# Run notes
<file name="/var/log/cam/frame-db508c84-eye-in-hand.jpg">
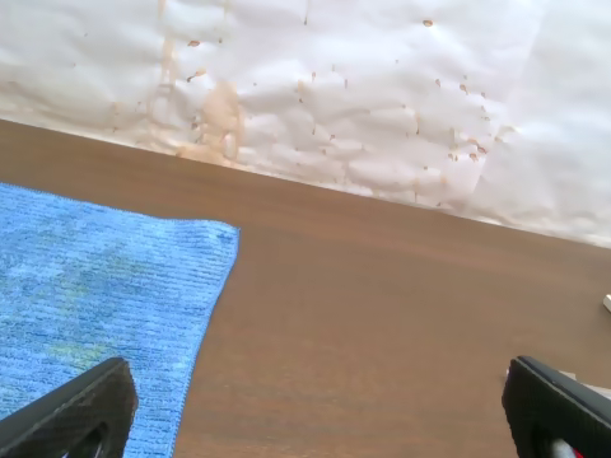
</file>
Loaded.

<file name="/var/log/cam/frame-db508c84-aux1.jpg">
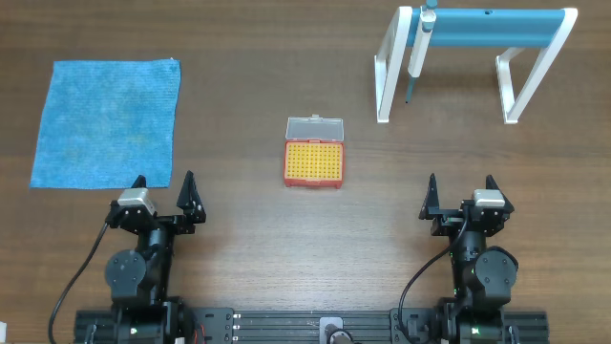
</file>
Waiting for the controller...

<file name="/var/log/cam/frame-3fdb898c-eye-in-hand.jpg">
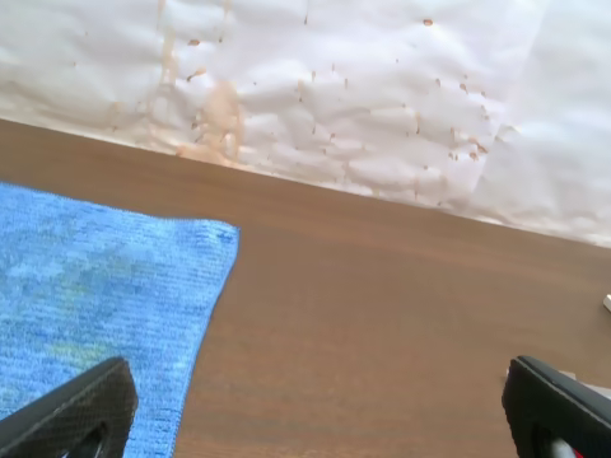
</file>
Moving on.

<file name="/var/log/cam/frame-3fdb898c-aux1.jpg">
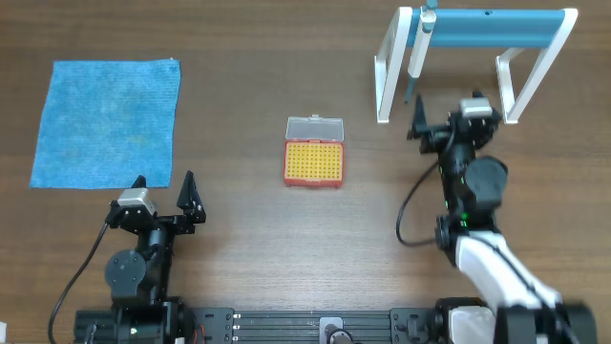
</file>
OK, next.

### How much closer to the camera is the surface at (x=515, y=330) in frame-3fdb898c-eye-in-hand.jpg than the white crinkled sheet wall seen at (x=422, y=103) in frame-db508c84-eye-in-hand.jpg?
152 millimetres

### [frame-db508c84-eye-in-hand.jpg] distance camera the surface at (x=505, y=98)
about 566 millimetres

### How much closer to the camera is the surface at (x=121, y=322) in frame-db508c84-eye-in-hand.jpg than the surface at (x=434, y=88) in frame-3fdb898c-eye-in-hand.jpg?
247 millimetres

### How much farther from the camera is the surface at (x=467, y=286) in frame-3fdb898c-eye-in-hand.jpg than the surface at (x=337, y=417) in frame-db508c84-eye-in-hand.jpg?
182 millimetres

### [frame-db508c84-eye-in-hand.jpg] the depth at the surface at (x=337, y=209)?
about 568 millimetres

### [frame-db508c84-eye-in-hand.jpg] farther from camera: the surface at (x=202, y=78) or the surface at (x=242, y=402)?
the surface at (x=202, y=78)

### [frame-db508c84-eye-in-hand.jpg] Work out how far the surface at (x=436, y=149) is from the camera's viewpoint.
about 598 millimetres

